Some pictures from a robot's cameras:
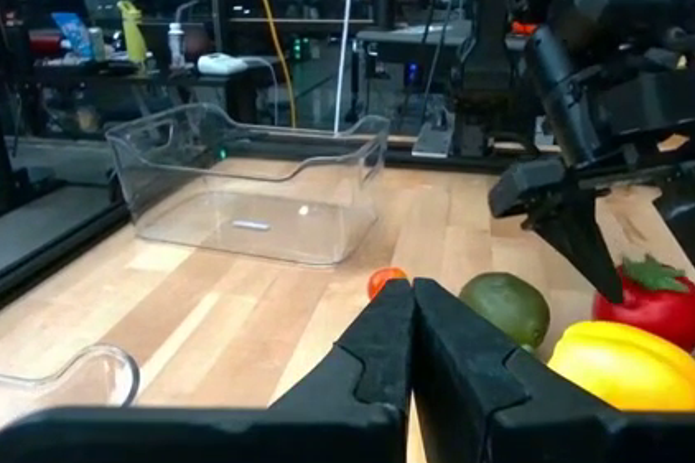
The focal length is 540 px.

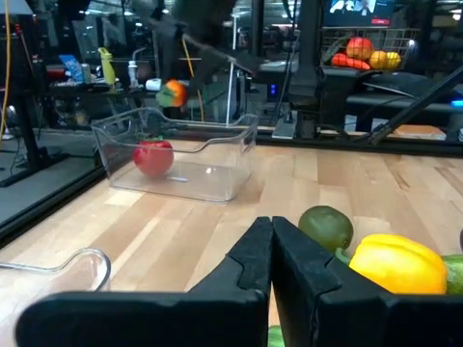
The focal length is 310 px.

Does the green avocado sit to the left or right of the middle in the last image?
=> right
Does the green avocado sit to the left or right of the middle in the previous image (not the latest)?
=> right
